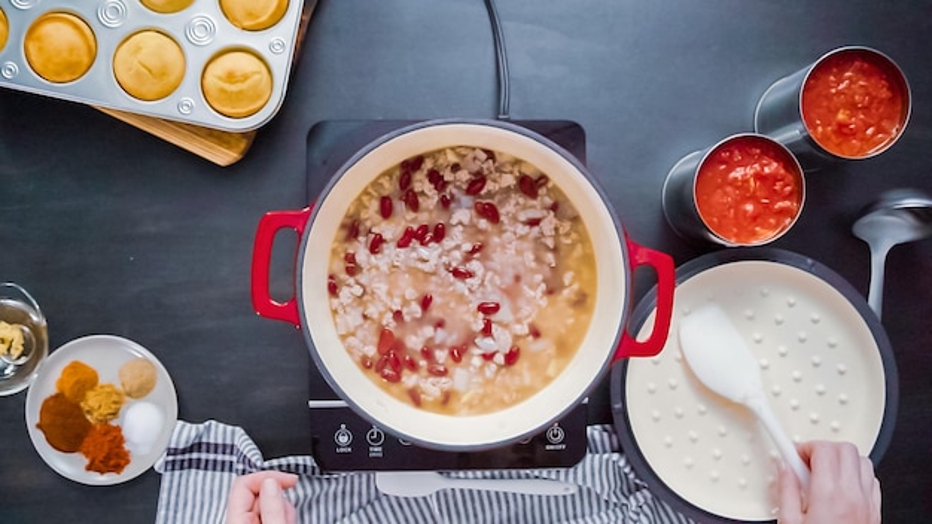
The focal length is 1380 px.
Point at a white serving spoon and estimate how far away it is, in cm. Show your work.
Position in the image: (445, 483)
Endpoints: (375, 483), (578, 487)
Size in the image = sqrt((578 - 375)^2 + (487 - 483)^2) = 203 px
Real size: about 19.6 cm
Distance from the camera = focal length * real size / size in the image = 1380 * 19.6 / 203 = 133.2 cm
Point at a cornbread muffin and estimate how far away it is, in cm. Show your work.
Position in the image: (149, 66)
Endpoints: (113, 61), (183, 69)
Size in the image = sqrt((183 - 113)^2 + (69 - 61)^2) = 70 px
Real size: about 6.7 cm
Distance from the camera = focal length * real size / size in the image = 1380 * 6.7 / 70 = 132.1 cm
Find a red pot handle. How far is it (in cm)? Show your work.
Position in the image: (661, 302)
Endpoints: (643, 356), (657, 252)
Size in the image = sqrt((657 - 643)^2 + (356 - 252)^2) = 105 px
Real size: about 9.1 cm
Distance from the camera = focal length * real size / size in the image = 1380 * 9.1 / 105 = 119.6 cm
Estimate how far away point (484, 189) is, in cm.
127.1
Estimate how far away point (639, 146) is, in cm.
139.4
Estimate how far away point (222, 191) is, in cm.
138.5
